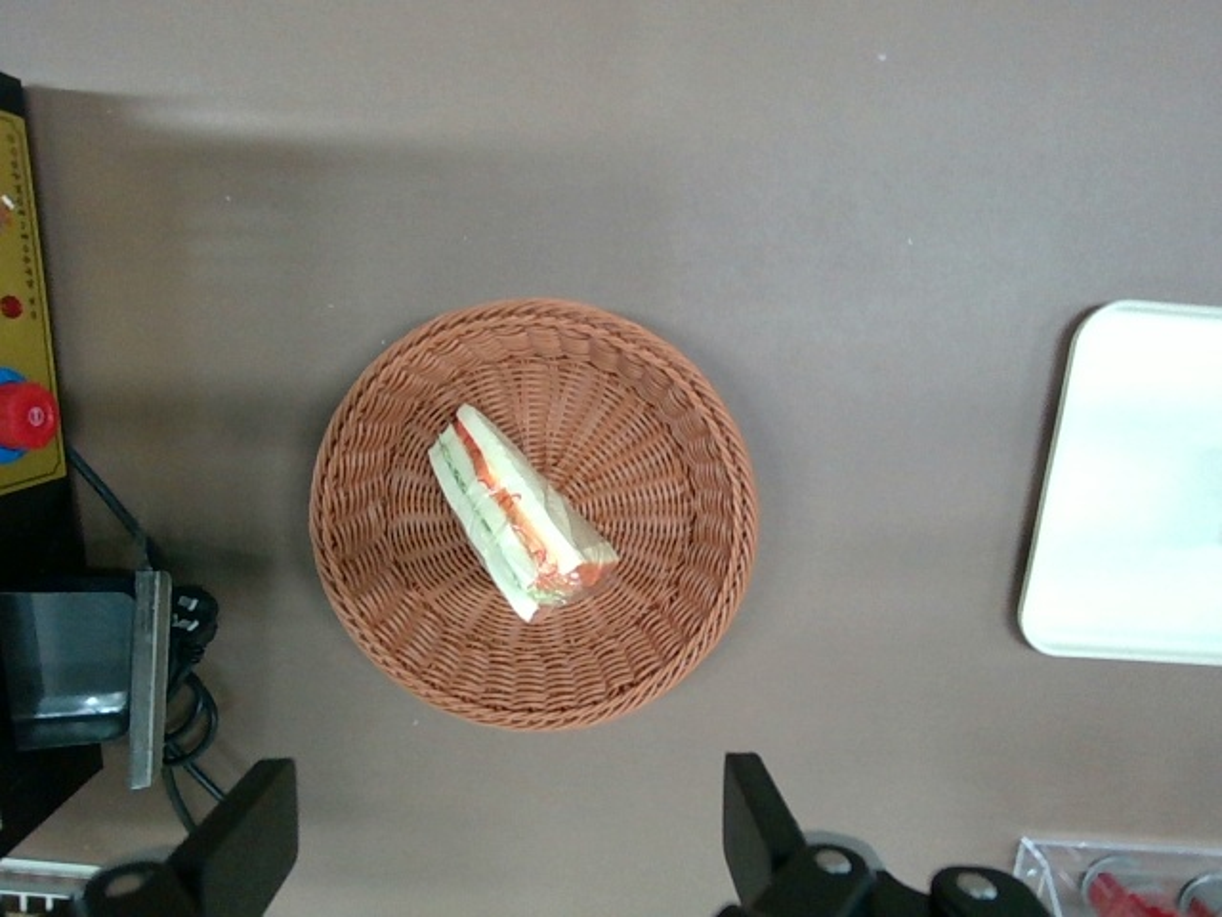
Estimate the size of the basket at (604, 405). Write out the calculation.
Actual size ≈ 29.3 cm
Opposite edges: (312, 514), (757, 514)
Size in the image = 757 − 312 = 445 px
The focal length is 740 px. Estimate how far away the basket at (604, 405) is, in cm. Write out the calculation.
Distance = focal length × actual size ÷ size in the image = 740 × 29.3 ÷ 445 = 48.7 cm
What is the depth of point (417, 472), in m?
0.524
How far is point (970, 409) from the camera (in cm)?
53.8
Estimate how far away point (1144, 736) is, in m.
0.592
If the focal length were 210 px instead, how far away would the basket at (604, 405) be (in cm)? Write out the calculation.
Distance = focal length × actual size ÷ size in the image = 210 × 29.3 ÷ 445 = 13.8 cm
